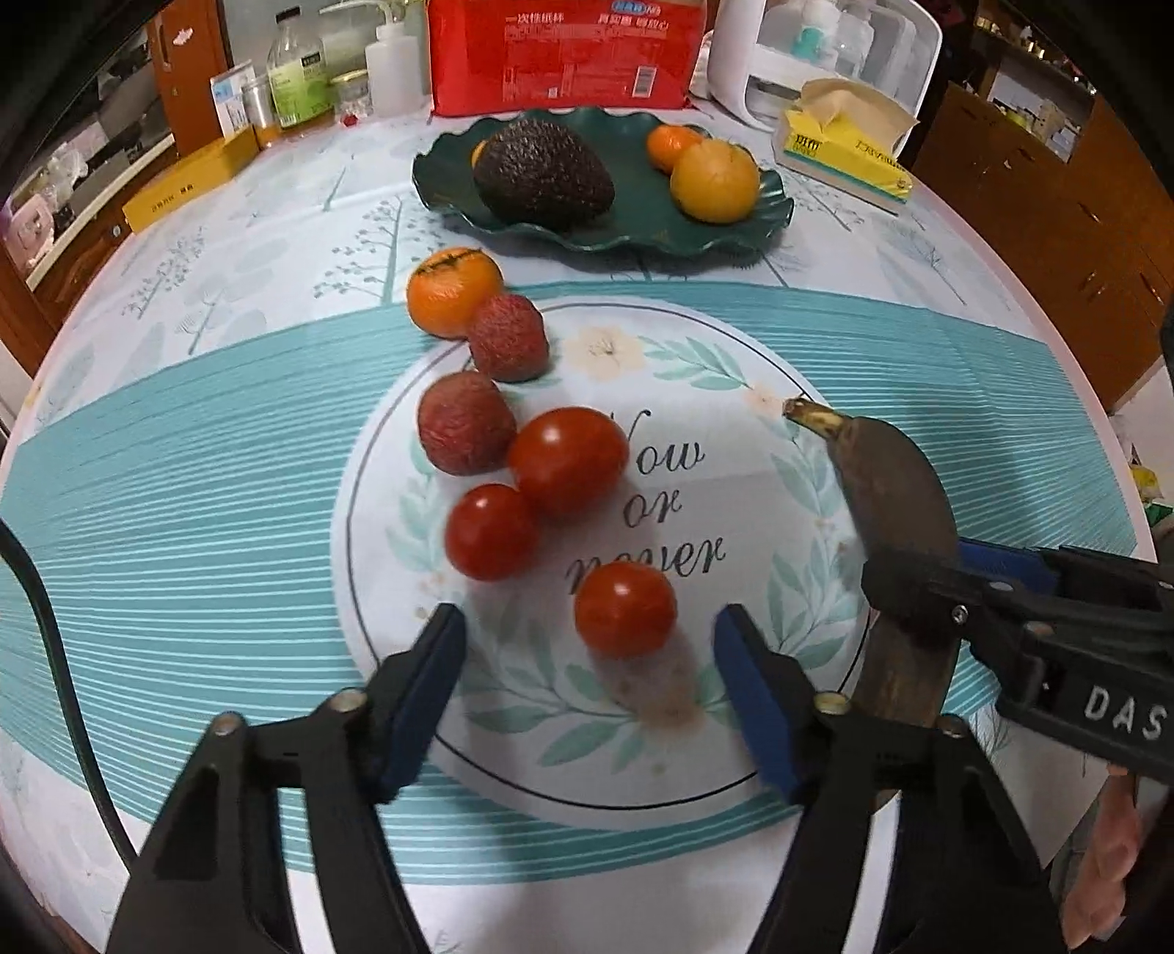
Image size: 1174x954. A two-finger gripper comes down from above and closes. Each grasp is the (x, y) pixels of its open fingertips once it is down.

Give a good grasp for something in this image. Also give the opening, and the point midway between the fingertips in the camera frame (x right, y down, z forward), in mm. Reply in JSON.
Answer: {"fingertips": [[552, 567], [688, 669]], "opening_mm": 49, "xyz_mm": [10, 34, 125]}

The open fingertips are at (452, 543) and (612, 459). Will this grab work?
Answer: No

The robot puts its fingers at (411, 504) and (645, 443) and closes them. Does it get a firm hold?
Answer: Yes

